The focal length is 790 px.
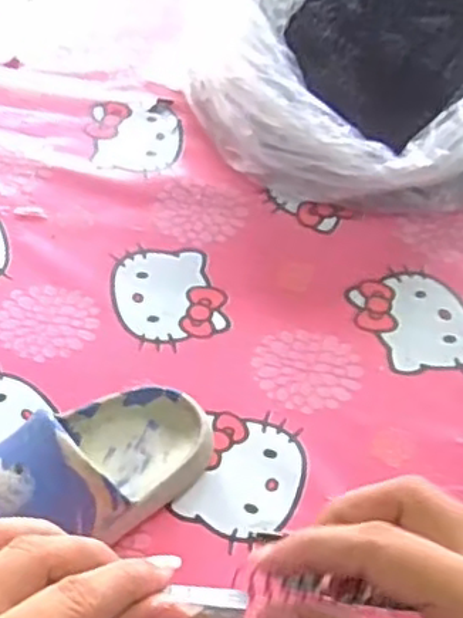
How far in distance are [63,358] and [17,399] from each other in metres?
0.041

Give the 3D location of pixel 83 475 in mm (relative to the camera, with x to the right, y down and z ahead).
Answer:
(-74, 83, 384)

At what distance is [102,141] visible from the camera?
636 mm

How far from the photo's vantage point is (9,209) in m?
0.585

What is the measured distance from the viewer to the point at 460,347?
21.01 inches

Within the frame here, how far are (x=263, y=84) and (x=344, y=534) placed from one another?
0.396m

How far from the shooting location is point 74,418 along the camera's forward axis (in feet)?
1.499

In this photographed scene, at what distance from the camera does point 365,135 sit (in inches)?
22.17

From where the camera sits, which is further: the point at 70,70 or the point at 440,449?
the point at 70,70

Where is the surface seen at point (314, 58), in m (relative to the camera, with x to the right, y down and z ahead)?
(0.053, -0.165, 0.589)

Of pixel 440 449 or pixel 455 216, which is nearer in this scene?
pixel 440 449

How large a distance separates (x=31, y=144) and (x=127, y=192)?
0.301 ft

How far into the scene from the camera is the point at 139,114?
658mm

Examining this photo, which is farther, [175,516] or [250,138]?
[250,138]

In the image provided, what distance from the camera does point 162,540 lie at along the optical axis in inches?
16.93

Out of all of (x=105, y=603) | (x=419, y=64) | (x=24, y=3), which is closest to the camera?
(x=105, y=603)

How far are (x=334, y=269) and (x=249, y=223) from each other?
7.0 centimetres

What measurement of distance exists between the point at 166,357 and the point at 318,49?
0.788 ft

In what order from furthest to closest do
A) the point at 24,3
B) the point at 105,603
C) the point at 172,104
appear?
the point at 24,3
the point at 172,104
the point at 105,603

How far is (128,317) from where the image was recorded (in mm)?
530

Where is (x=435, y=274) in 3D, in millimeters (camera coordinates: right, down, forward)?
(137, -20, 576)

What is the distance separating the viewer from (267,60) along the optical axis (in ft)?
1.906

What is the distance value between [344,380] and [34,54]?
395mm
